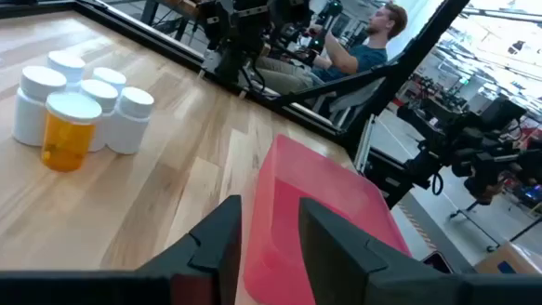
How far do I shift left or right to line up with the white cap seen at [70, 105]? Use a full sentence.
Laterally, the white cap seen at [70, 105] lies away from the gripper tips by 17.2 cm left.

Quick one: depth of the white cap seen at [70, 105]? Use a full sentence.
The white cap seen at [70, 105] sits 27.2 cm from the camera.

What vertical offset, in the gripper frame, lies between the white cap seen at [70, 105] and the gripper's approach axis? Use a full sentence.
Aligning the fingers with the white cap seen at [70, 105], as seen in the wrist camera, takes a vertical move of 1.0 cm up.

